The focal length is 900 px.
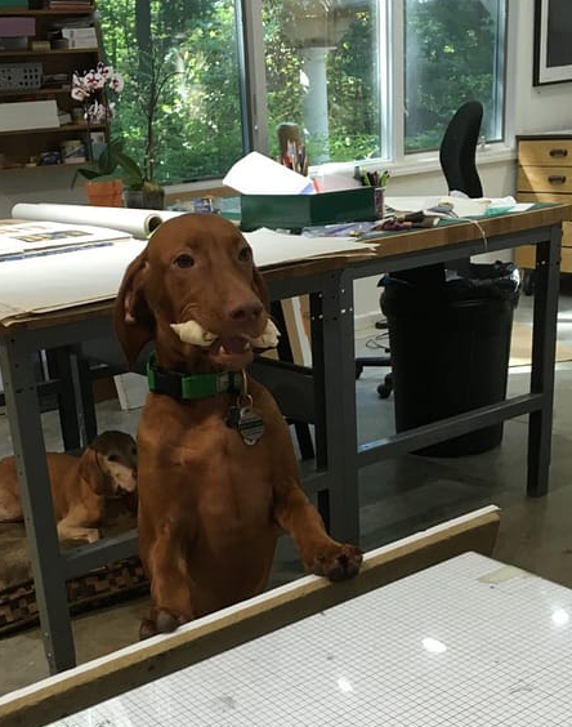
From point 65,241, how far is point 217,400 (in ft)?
3.02

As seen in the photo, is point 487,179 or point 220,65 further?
point 487,179

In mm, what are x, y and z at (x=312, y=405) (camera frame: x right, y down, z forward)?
(63, 101, 2176)

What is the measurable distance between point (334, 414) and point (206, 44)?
280cm

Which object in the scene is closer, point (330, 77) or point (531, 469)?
point (531, 469)

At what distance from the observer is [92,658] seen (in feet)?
6.26

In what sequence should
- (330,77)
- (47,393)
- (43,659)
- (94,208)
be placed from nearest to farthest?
(43,659) → (94,208) → (47,393) → (330,77)

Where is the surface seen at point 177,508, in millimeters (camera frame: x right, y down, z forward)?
(-154, 204, 1272)

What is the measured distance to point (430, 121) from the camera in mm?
5146

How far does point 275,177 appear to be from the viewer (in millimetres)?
2317

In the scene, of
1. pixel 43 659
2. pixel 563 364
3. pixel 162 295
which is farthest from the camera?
pixel 563 364

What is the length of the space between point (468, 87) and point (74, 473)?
3.98 metres

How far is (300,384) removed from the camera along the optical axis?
2.23 m

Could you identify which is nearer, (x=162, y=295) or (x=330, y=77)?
(x=162, y=295)

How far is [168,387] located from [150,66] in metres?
3.07

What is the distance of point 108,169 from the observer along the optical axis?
3.29m

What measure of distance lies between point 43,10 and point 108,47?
53cm

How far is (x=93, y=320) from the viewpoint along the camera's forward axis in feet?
4.86

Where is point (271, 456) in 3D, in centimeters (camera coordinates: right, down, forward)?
(-2, 14, 131)

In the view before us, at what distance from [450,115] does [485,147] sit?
0.92ft

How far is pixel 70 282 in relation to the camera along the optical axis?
61.5 inches

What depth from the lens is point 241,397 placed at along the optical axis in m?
1.31

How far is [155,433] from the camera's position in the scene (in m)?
1.29
